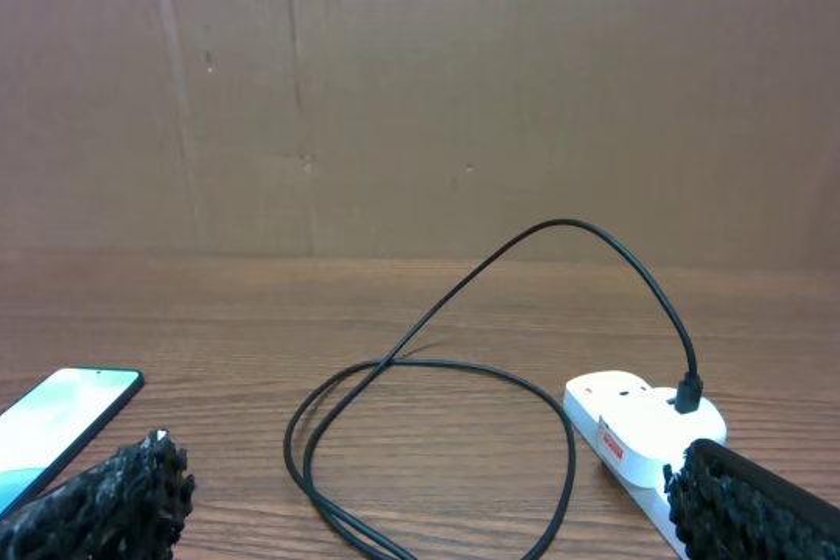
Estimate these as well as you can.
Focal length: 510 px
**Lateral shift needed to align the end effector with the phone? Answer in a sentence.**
Lining my fingers up with the phone takes a sideways move of 0.278 m left.

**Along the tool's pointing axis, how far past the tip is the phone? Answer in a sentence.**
The approach depth from the fingertips to the phone is about 0.173 m.

